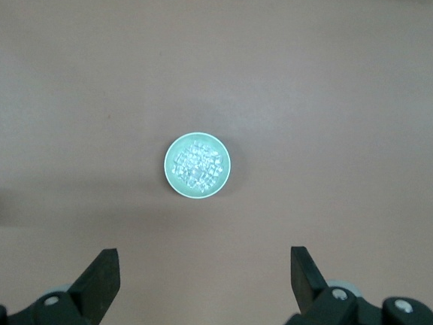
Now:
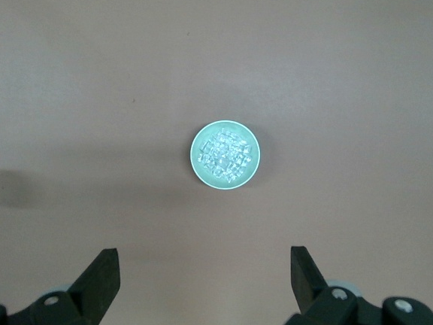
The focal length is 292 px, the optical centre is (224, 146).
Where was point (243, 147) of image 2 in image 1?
[214, 158]
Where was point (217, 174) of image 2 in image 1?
[191, 184]
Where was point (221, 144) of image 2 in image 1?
[194, 156]
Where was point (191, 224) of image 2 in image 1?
[167, 235]
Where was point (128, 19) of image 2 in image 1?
[103, 41]
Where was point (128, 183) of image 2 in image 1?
[104, 196]
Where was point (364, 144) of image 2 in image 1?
[327, 151]
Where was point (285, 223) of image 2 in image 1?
[258, 229]
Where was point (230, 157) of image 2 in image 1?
[202, 168]
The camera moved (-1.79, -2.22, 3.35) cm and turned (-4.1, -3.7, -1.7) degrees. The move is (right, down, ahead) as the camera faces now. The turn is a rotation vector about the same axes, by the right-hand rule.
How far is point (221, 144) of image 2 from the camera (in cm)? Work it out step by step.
Same point in image 1: (194, 156)
Lens distortion: small
Without the rotation = (194, 156) rotated by (4.1, 3.7, 1.7) degrees = (213, 134)
Shift in y = 134 - 144 = -10 px
Pixels from centre = 134 - 146 = -12 px
Depth = (focal length × move down - pixels from centre × move ahead) / shift = (292 × (-2.22) - (-12) × 3.35) / (-10) = (-648.24 - (-40.2)) / (-10) = -608.04 / (-10) = 60.8 cm
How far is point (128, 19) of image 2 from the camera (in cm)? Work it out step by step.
Same point in image 1: (103, 41)
Lens distortion: small
Without the rotation = (103, 41) rotated by (4.1, 3.7, 1.7) degrees = (125, 16)
Shift in x = 125 - 128 = -3 px, too small to triangulate
Depth ≈ 58.8 cm
